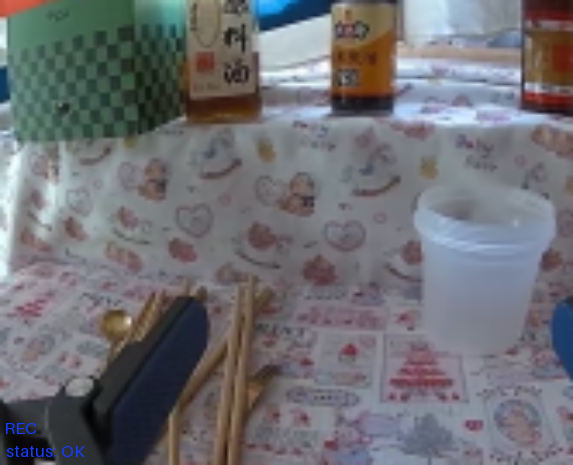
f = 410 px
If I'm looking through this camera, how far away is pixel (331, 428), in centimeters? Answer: 22.0
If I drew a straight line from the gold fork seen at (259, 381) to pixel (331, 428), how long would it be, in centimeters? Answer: 6.0
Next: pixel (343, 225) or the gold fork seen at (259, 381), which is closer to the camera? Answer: gold fork seen at (259, 381)
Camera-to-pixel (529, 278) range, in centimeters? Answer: 23.1
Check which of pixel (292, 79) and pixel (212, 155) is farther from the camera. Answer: pixel (292, 79)
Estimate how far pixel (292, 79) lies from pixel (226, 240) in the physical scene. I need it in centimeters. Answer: 18.6
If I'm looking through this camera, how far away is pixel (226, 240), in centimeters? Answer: 36.9
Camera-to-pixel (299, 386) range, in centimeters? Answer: 25.7
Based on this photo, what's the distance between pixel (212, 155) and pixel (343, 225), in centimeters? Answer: 12.6
